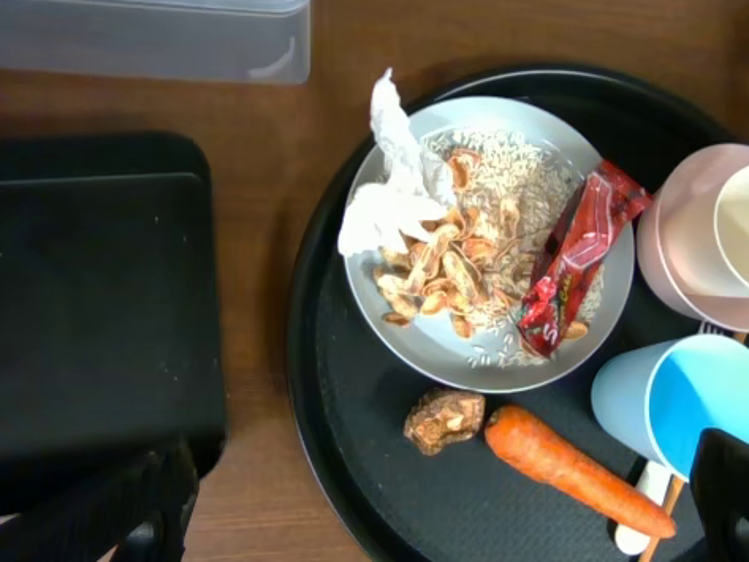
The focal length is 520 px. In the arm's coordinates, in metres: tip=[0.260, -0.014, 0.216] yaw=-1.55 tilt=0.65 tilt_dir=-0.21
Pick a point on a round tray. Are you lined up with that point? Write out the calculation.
Round tray: pixel (444, 507)
Spot straight below the gripper: (382, 394)
Error right in the image ~ 0.039 m
Error up in the image ~ -0.068 m
Image right, in the arm's axes = (cos(yaw), sin(yaw)) = (cos(-1.55), sin(-1.55)) = (0.021, -1.000)
Image up, in the arm's axes = (-sin(yaw), cos(yaw)) = (1.000, 0.021)
Move = error right * image right + error up * image up = 0.039 * (0.021, -1.000) + (-0.068) * (1.000, 0.021) = (-0.067, -0.040) m
New position = tip + move = (0.260, -0.014) + (-0.067, -0.040) = (0.193, -0.054) m
Distance to move = sqrt((-0.067)**2 + (-0.040)**2) = 0.078 m
Lined up (within 0.02 m)? 0.078 >= 0.02, so no
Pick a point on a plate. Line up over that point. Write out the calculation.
Plate: pixel (426, 345)
Spot straight below the gripper: (382, 394)
Error right in the image ~ 0.026 m
Error up in the image ~ 0.029 m
Image right, in the arm's axes = (cos(yaw), sin(yaw)) = (cos(-1.55), sin(-1.55)) = (0.021, -1.000)
Image up, in the arm's axes = (-sin(yaw), cos(yaw)) = (1.000, 0.021)
Move = error right * image right + error up * image up = 0.026 * (0.021, -1.000) + 0.029 * (1.000, 0.021) = (0.030, -0.025) m
New position = tip + move = (0.260, -0.014) + (0.030, -0.025) = (0.290, -0.039) m
Distance to move = sqrt(0.030**2 + (-0.025)**2) = 0.039 m
Lined up before moving (within 0.02 m)? 0.039 >= 0.02, so no
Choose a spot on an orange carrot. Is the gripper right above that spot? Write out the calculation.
Orange carrot: pixel (529, 445)
Spot straight below the gripper: (382, 394)
Error right in the image ~ 0.082 m
Error up in the image ~ -0.028 m
Image right, in the arm's axes = (cos(yaw), sin(yaw)) = (cos(-1.55), sin(-1.55)) = (0.021, -1.000)
Image up, in the arm's axes = (-sin(yaw), cos(yaw)) = (1.000, 0.021)
Move = error right * image right + error up * image up = 0.082 * (0.021, -1.000) + (-0.028) * (1.000, 0.021) = (-0.026, -0.083) m
New position = tip + move = (0.260, -0.014) + (-0.026, -0.083) = (0.234, -0.097) m
Distance to move = sqrt((-0.026)**2 + (-0.083)**2) = 0.087 m
Lined up (within 0.02 m)? 0.087 >= 0.02, so no
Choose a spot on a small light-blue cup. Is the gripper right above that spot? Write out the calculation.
Small light-blue cup: pixel (684, 387)
Spot straight below the gripper: (382, 394)
Error right in the image ~ 0.181 m
Error up in the image ~ 0.005 m
Image right, in the arm's axes = (cos(yaw), sin(yaw)) = (cos(-1.55), sin(-1.55)) = (0.021, -1.000)
Image up, in the arm's axes = (-sin(yaw), cos(yaw)) = (1.000, 0.021)
Move = error right * image right + error up * image up = 0.181 * (0.021, -1.000) + 0.005 * (1.000, 0.021) = (0.009, -0.181) m
New position = tip + move = (0.260, -0.014) + (0.009, -0.181) = (0.269, -0.195) m
Distance to move = sqrt(0.009**2 + (-0.181)**2) = 0.181 m
Lined up (within 0.02 m)? 0.181 >= 0.02, so no
